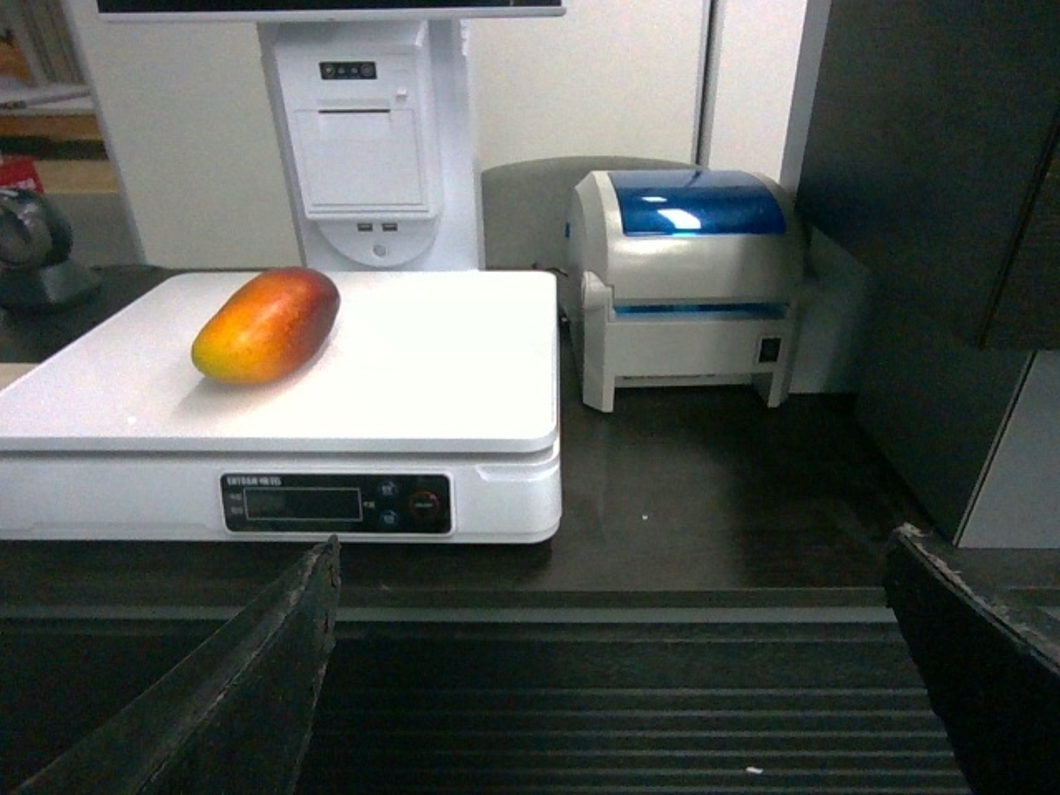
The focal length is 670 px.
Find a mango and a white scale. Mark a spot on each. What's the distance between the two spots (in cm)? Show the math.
Mango: at (274, 323), depth ≈ 40.3 cm
White scale: at (171, 446), depth ≈ 37.3 cm
Gap in the image plane ≈ 8.6 cm
Depth gap = 40.3 - 37.3 = 3.0 cm
Straight-line distance = √(gap in the image plane² + depth gap²) = √(8.6² + 3.0²) = 9.1 cm
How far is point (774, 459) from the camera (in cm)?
50.7
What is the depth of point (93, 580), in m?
0.395
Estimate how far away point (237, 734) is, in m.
0.074
